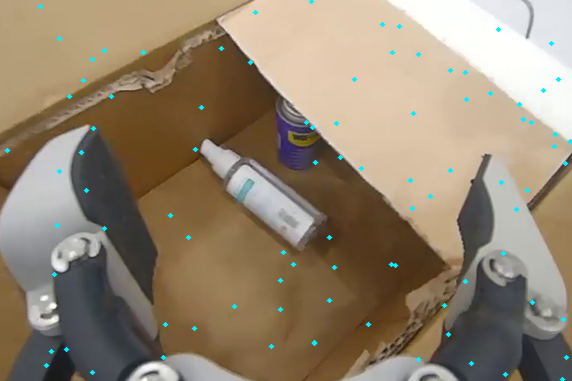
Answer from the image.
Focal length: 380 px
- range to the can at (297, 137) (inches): 13
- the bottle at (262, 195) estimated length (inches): 5
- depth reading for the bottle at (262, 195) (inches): 13
